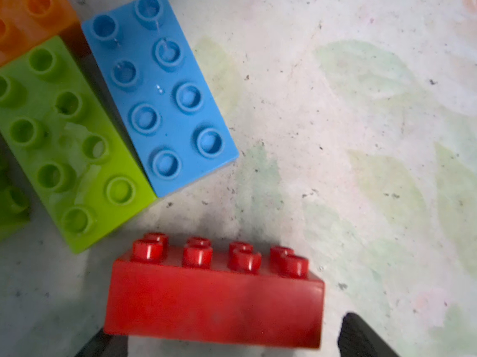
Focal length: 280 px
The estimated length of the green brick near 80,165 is 59 mm.
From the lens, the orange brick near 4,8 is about 91 mm away.
